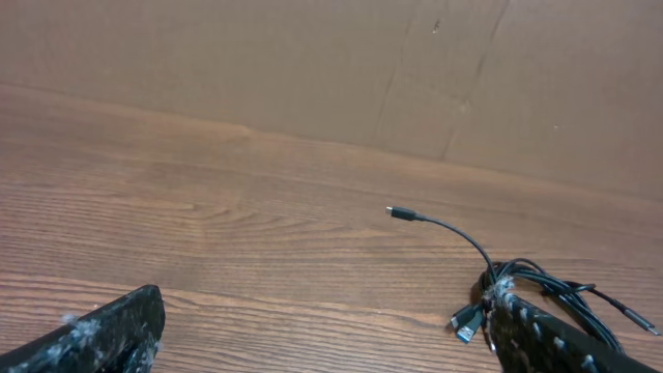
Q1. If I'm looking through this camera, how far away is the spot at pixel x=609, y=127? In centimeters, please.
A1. Around 63.9 cm.

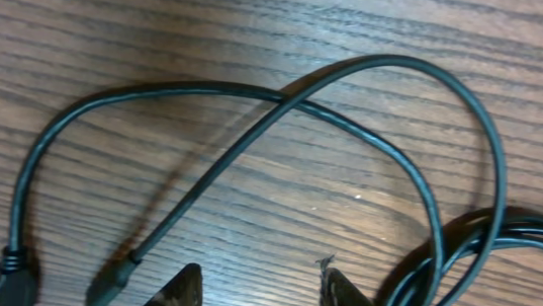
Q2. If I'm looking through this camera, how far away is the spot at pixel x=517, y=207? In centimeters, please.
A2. Around 15.2 cm.

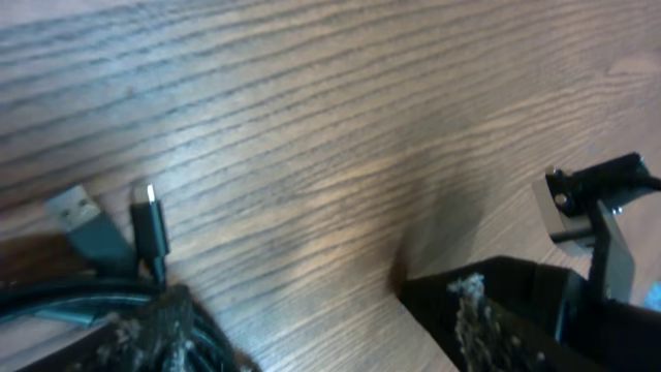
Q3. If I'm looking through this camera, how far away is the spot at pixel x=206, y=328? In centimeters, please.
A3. Around 15.0 cm.

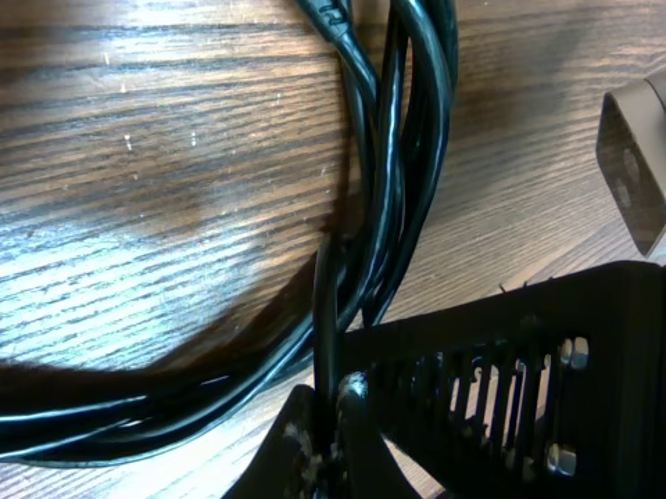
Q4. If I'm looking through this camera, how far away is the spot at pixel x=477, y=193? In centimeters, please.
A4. Around 16.1 cm.

